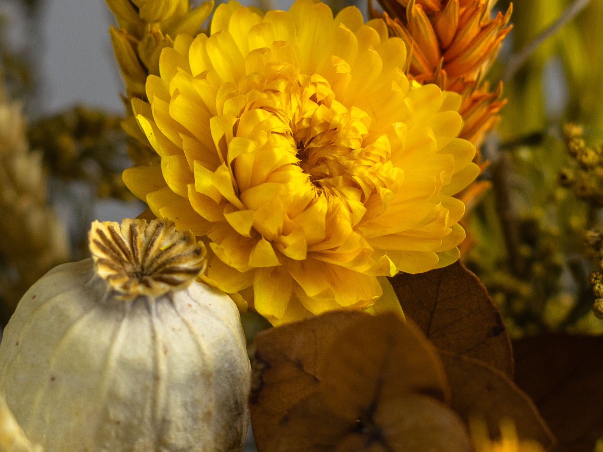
**Question:** Depth to point (183, 407), please. Tell me briefly.
**Answer:** 16.1 cm, roughly.

**Question:** Estimate the distance from the camera to the yellow strawflower located at (302, 157). Answer in a sentence.
**Answer:** The depth is 17.7 cm.

**Question:** Is point (266, 57) or the brown dried leaf located at (355, 447) the nearer one? Tell me briefly.
**Answer:** the brown dried leaf located at (355, 447)

**Question:** If I'm looking through this camera, how far away is the poppy seed pod? Tell me briefly.
**Answer:** Approximately 15.9 cm.

**Question:** Distance of point (168, 279) from camera < 10 cm?
**Answer:** no

**Question:** Is the separation between point (414, 38) and the camera under 14 cm?
**Answer:** no

**Question:** If you stretched a string from the yellow strawflower located at (302, 157) straight to the brown dried leaf located at (355, 447), how long would it be? Tell me briefly.
**Answer:** About 4.9 cm apart.

